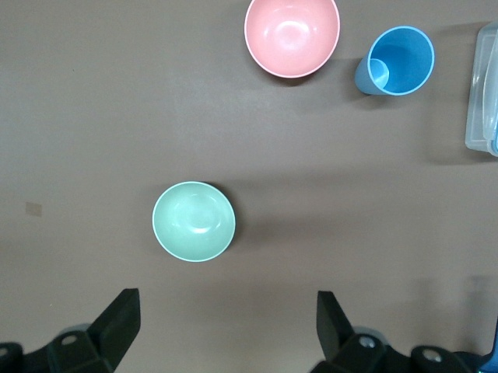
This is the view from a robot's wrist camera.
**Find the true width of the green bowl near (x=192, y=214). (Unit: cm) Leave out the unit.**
13.6

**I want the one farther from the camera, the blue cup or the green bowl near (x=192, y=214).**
green bowl

